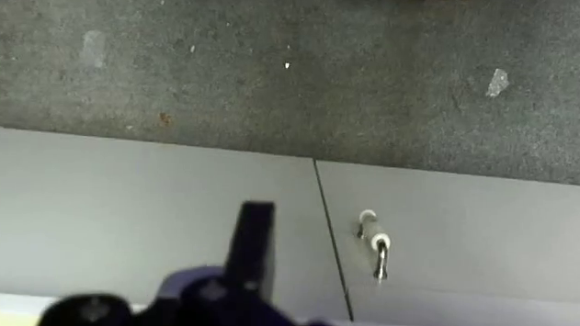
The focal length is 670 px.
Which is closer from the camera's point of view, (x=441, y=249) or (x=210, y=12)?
(x=441, y=249)

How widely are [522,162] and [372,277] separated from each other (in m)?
0.75

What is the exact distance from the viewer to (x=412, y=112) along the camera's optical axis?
1.25 metres

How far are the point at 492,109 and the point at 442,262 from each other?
0.63 metres

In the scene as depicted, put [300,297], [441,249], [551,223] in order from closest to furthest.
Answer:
[300,297] < [441,249] < [551,223]

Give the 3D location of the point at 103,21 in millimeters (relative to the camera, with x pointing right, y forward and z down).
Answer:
(-331, 1217, -252)

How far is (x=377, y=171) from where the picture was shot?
1.21 m

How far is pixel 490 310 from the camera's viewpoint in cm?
56.8

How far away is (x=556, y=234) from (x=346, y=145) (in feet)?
1.60

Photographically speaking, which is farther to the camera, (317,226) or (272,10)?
(272,10)

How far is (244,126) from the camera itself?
1250 mm

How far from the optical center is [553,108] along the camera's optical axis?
4.114ft

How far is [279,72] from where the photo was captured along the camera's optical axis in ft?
4.05

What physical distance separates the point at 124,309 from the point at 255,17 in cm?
114.6

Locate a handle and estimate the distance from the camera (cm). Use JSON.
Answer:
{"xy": [375, 245], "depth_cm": 63.6}

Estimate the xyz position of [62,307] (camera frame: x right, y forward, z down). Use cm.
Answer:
(-3.6, 10.9, 2.3)

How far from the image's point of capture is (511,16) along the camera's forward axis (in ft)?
4.02

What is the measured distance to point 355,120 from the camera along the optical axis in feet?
4.11
